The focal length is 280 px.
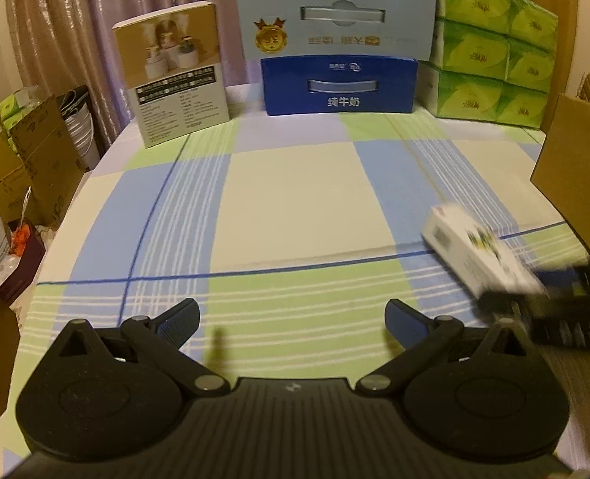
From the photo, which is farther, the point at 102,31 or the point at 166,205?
the point at 102,31

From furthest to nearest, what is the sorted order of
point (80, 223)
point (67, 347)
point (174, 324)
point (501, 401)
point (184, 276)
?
point (80, 223)
point (184, 276)
point (174, 324)
point (67, 347)
point (501, 401)

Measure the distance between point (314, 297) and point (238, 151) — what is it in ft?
0.691

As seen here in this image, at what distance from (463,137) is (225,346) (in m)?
0.395

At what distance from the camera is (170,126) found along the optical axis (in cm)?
34.2

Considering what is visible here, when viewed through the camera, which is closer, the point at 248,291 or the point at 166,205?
the point at 248,291

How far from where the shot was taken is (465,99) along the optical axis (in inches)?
13.79

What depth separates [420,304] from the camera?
0.180 meters

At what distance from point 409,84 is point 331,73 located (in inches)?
4.77

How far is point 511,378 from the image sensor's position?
50mm

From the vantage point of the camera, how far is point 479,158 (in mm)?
302

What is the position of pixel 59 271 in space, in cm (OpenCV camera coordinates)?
(-23.1, 3.3, 20.7)

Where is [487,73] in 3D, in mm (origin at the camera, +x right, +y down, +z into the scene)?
(306, -259, 311)

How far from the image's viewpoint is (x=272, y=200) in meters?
0.258

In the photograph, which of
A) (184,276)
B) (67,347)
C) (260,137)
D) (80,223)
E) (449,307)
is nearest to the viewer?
(67,347)

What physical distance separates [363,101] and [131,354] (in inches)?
16.12

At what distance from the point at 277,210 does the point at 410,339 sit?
6.67 inches

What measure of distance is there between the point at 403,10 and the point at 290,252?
1.159 ft

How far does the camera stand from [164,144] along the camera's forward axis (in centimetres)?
34.9

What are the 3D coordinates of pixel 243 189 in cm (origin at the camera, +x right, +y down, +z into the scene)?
(-5.1, -4.9, 27.2)

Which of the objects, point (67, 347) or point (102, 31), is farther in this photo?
point (102, 31)

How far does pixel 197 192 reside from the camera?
27.3cm

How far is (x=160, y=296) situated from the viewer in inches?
7.58
